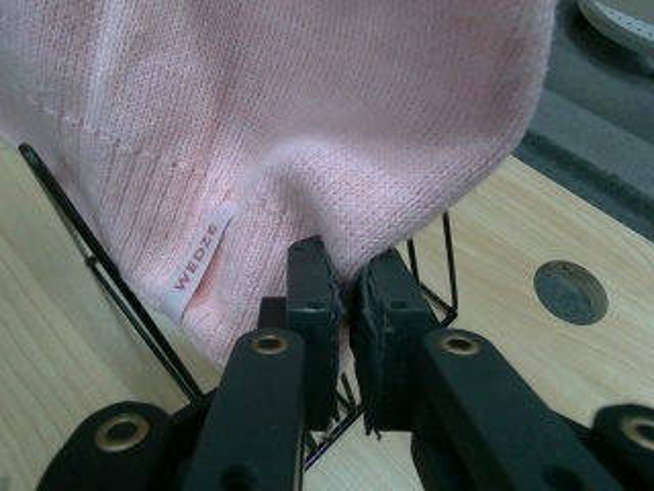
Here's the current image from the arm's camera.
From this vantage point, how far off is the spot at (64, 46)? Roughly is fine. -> The spot at (64, 46) sits about 4 in away.
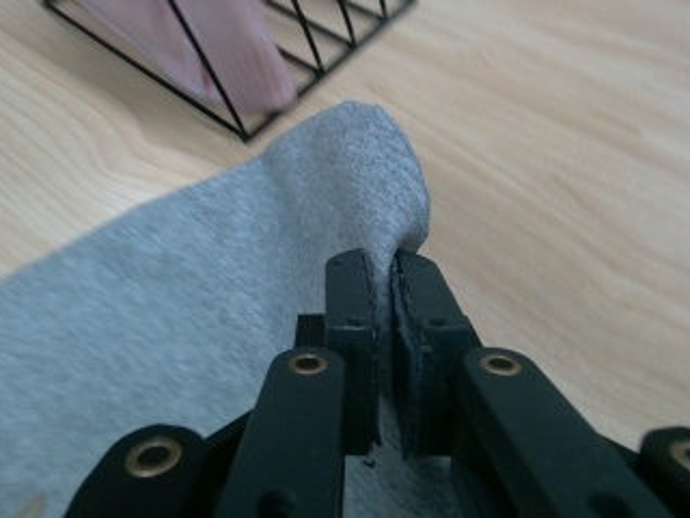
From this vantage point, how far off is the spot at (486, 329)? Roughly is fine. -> The spot at (486, 329) sits about 8 in away.
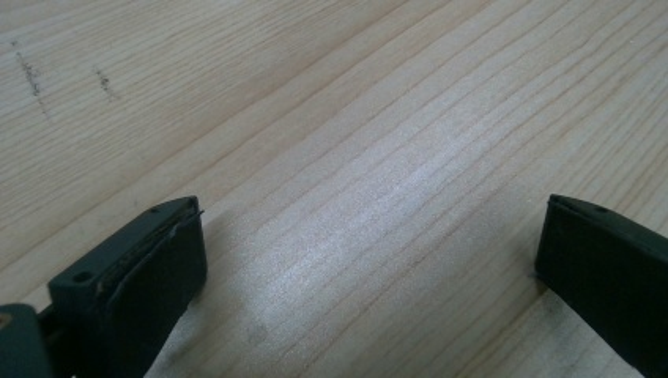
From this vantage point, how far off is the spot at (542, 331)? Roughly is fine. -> The spot at (542, 331) sits about 4 in away.
